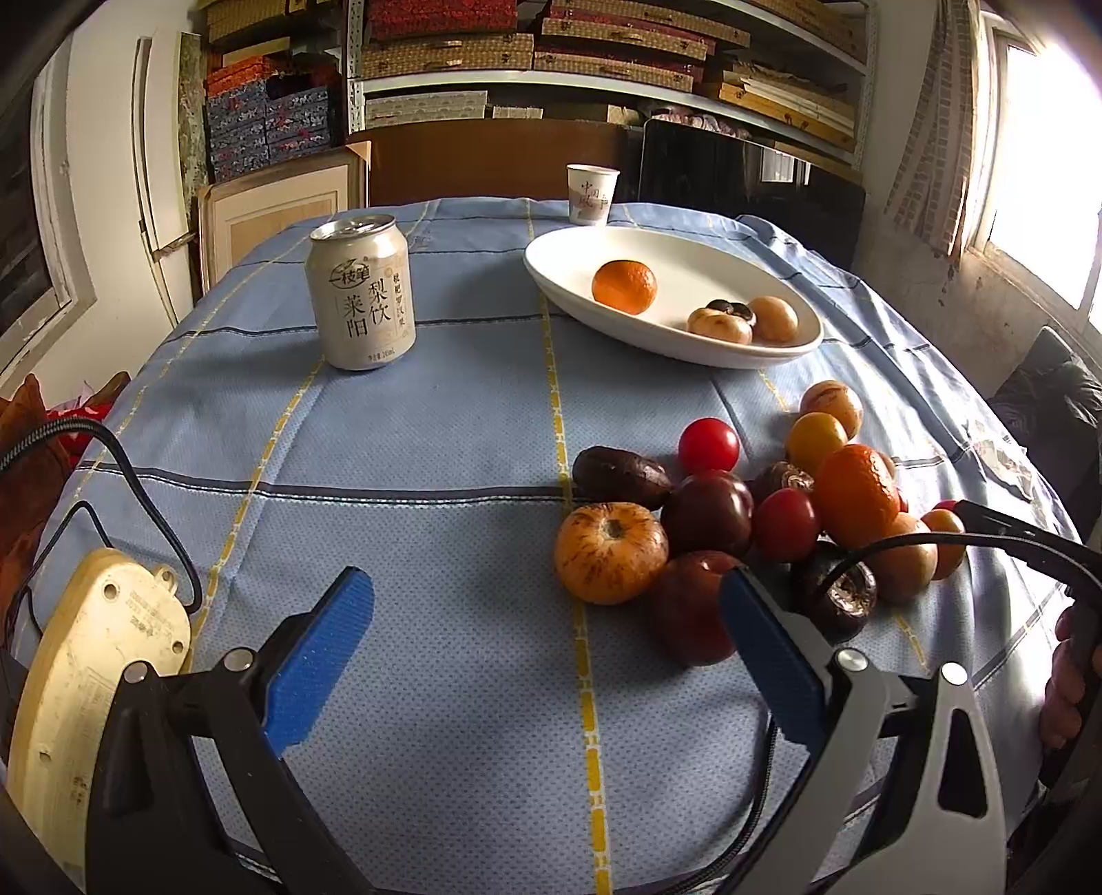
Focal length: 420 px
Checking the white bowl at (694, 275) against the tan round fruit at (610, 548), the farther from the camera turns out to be the white bowl.
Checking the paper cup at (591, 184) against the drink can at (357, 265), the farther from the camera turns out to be the paper cup.
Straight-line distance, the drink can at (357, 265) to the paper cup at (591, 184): 41.0 centimeters.
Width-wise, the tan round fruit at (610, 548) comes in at 4.0 centimeters.
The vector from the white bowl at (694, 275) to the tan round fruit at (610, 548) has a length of 36.1 centimeters.
